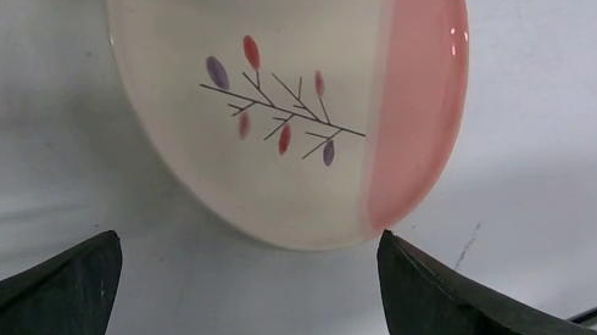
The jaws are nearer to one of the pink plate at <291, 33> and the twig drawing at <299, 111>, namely the twig drawing.
